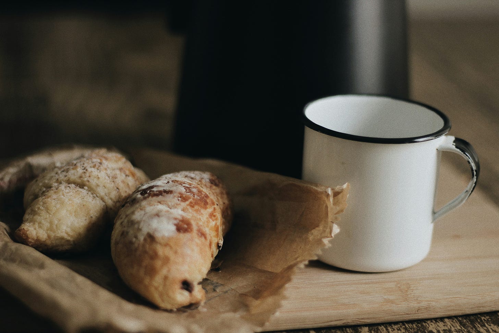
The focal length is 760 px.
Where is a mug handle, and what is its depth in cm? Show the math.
Position in the image: (473, 166)
Edge pixels: (455, 207), (464, 140)
Apparent span = √((464 - 455)² + (207 - 140)²) = 68 px
True span ≈ 3.9 cm
Depth = focal length × true span / apparent span = 760 × 3.9 / 68 = 43.6 cm
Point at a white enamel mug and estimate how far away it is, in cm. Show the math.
Position in the image: (381, 176)
Edge pixels: (366, 95), (398, 268)
Apparent span = √((398 - 366)² + (268 - 95)²) = 176 px
True span ≈ 10.2 cm
Depth = focal length × true span / apparent span = 760 × 10.2 / 176 = 44.0 cm
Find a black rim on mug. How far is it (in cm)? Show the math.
Position in the image: (375, 139)
Edge pixels: (302, 121), (450, 127)
Apparent span = √((450 - 302)² + (127 - 121)²) = 148 px
True span ≈ 8.3 cm
Depth = focal length × true span / apparent span = 760 × 8.3 / 148 = 42.6 cm
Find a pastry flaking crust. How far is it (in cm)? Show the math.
Position in the image: (171, 236)
Edge pixels: (144, 297), (199, 172)
Apparent span = √((199 - 144)² + (297 - 172)²) = 137 px
True span ≈ 7.2 cm
Depth = focal length × true span / apparent span = 760 × 7.2 / 137 = 39.9 cm
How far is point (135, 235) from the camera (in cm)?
39.9
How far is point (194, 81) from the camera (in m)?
0.554
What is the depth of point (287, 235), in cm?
45.6
